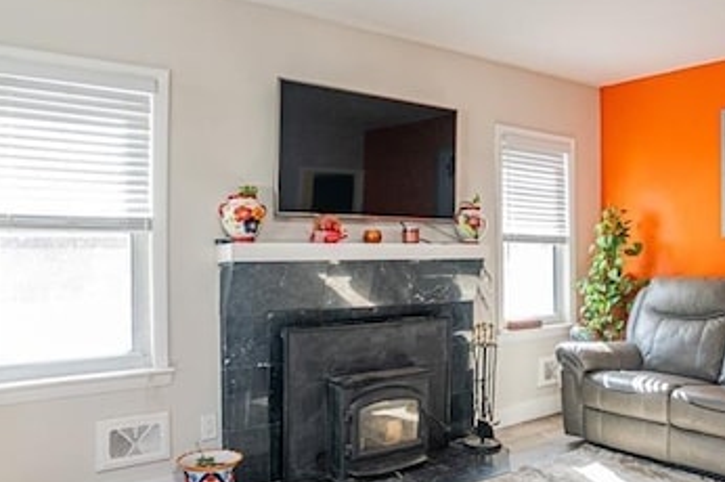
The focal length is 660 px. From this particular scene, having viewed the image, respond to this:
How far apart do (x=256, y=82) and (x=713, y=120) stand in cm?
327

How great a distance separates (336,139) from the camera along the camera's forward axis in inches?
155

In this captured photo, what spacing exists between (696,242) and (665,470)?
183 centimetres

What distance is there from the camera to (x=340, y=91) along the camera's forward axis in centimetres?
394

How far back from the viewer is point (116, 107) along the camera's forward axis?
3390mm

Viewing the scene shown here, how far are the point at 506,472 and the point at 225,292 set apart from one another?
6.19 ft

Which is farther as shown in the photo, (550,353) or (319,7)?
(550,353)

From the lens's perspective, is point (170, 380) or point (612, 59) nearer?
point (170, 380)

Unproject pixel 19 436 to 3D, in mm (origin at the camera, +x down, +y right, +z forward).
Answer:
(883, -1529, 3122)

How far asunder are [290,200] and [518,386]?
2.35 m

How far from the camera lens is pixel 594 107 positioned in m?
5.48

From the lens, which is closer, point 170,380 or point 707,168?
point 170,380

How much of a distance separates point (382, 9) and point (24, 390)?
2.68 m

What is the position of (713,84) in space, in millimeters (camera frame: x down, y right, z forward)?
(-1143, 2571, 4656)

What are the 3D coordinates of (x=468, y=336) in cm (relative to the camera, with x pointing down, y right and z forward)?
(65, 73, 446)

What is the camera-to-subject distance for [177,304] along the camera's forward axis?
351 centimetres

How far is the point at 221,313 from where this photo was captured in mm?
3587

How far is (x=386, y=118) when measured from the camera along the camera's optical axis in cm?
412

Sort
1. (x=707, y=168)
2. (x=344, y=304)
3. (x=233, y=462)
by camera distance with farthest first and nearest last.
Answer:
(x=707, y=168) → (x=344, y=304) → (x=233, y=462)

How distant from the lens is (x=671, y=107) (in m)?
4.94

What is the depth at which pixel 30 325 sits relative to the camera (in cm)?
321

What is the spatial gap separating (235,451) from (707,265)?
3.51 m

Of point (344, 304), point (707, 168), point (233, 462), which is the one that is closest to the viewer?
point (233, 462)
